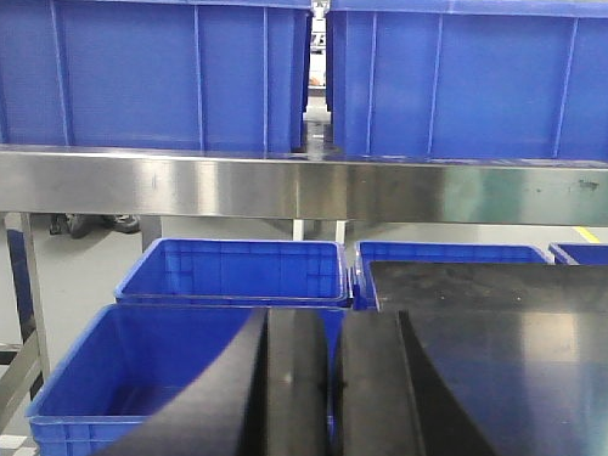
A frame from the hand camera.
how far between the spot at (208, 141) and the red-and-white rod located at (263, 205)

This image doesn't seem to have a red-and-white rod in it.

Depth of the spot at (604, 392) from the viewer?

Roughly 16.0 inches from the viewpoint.

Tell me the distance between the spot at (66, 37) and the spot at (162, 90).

I get 4.0 inches.

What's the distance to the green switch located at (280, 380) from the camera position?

There isn't a green switch in this view.

